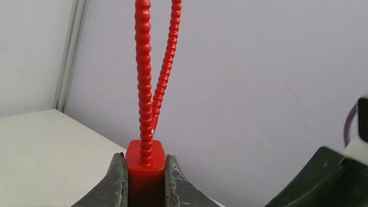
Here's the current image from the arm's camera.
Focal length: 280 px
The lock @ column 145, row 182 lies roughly 0.032 meters from the fingertips.
